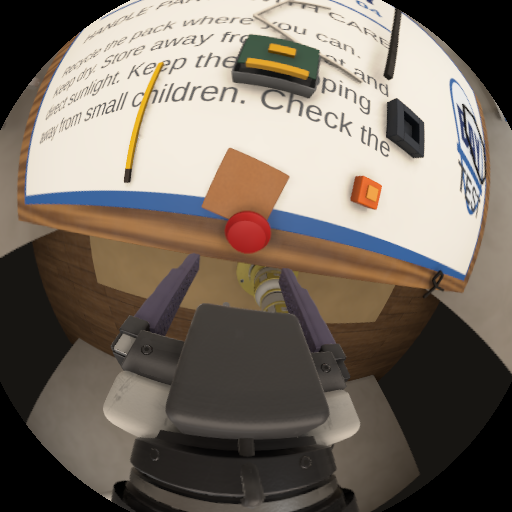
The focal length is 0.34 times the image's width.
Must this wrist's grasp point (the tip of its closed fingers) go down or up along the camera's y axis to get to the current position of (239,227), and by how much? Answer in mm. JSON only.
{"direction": "up", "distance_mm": 50}

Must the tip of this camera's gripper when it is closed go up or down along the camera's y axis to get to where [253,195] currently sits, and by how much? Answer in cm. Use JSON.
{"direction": "up", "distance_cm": 9.6}

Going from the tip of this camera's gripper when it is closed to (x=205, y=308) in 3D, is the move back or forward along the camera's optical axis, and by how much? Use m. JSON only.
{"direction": "back", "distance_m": 0.122}

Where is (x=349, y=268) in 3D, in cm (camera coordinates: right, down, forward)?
(17.6, 2.4, 29.1)

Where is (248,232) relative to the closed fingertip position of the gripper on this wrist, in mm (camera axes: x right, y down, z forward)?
(6, -43, 55)

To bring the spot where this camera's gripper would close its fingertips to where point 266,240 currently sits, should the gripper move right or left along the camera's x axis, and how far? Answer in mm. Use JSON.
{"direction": "right", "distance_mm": 30}

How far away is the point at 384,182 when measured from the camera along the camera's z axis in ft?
0.74

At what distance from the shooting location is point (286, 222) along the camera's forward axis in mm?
248

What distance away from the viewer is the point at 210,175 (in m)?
0.22

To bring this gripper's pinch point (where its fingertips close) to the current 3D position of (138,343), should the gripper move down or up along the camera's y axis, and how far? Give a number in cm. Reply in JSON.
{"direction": "down", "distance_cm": 1.9}

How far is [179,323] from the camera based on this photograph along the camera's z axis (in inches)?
52.24

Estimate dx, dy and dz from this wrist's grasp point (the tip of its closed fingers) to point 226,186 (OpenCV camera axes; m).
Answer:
(-0.025, -0.108, 0.053)

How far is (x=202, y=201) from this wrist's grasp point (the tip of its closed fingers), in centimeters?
12.6

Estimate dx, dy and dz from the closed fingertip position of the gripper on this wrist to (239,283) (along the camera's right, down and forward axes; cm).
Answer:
(-9.6, 17.4, 98.3)

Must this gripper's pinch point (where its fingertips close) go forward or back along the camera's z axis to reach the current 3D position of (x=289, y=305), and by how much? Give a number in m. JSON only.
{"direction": "back", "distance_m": 0.039}

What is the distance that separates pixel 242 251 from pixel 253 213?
2.24 inches

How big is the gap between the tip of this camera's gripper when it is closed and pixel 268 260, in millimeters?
114

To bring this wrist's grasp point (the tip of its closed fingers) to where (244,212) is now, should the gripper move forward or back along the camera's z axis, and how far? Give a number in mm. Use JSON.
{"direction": "forward", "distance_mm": 55}

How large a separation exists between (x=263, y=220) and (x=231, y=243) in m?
0.06

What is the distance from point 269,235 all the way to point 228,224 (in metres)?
0.06
